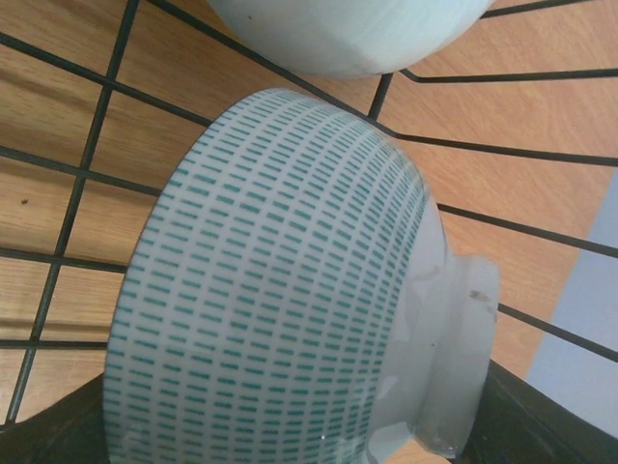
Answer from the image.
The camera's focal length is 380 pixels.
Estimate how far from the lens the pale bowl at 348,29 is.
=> 9.9 cm
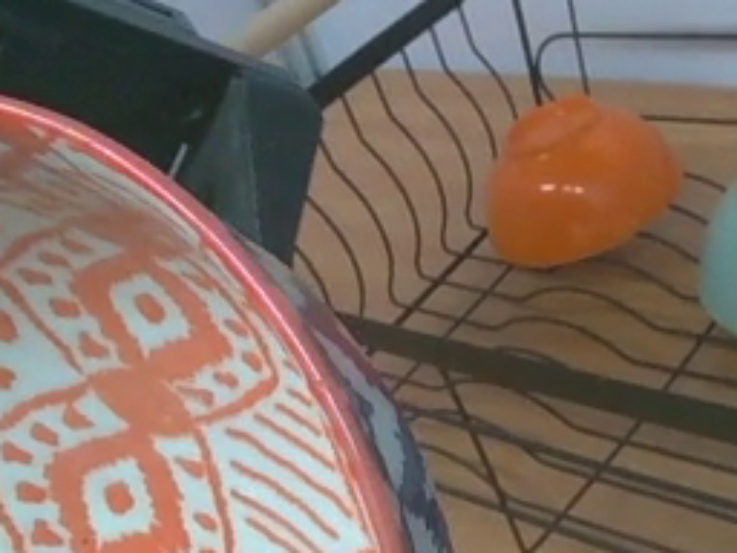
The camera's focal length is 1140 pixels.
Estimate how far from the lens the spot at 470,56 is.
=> 92.8 cm
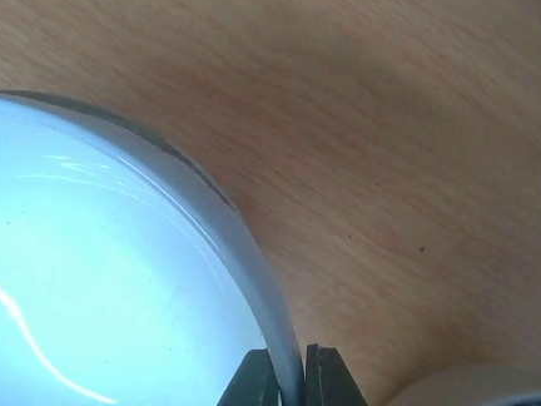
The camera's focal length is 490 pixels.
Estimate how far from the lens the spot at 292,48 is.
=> 18.5 cm
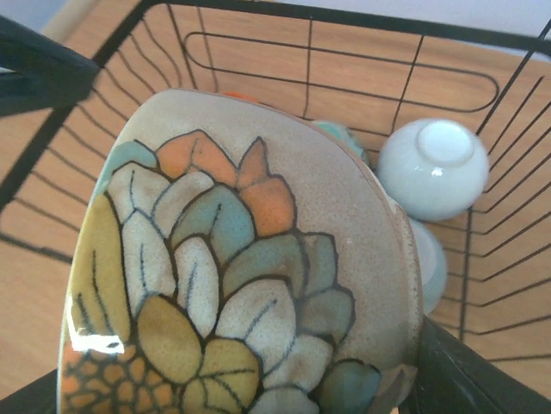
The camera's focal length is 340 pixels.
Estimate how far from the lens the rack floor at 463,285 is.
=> 35.5 cm
